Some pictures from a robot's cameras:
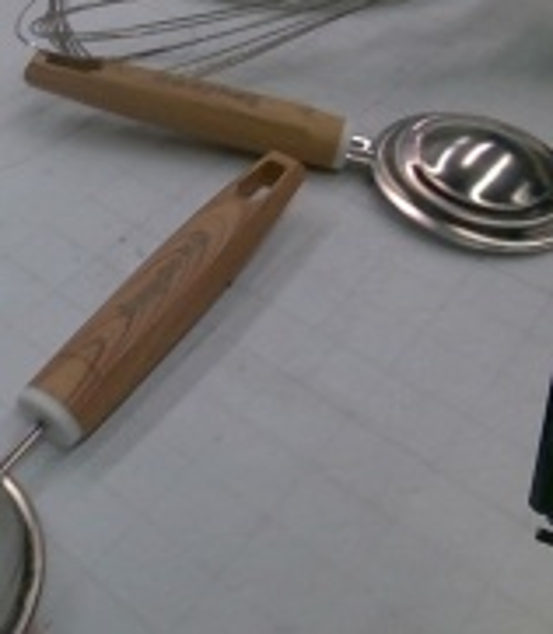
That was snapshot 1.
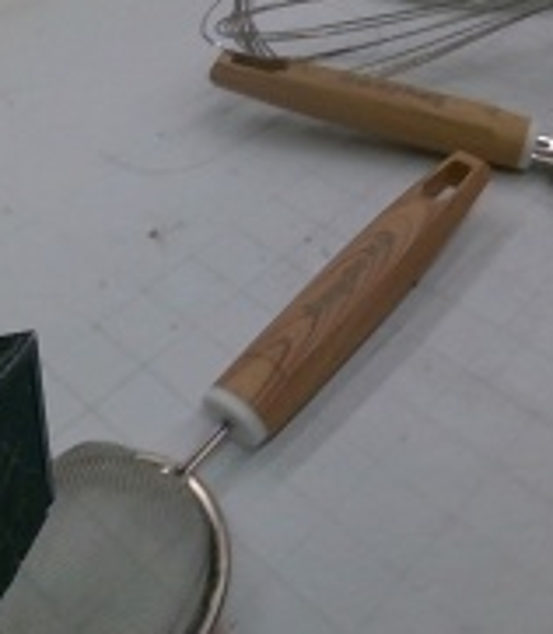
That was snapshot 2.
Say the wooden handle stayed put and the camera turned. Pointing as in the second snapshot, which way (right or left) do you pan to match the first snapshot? Right.
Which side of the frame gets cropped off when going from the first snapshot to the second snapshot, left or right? Right.
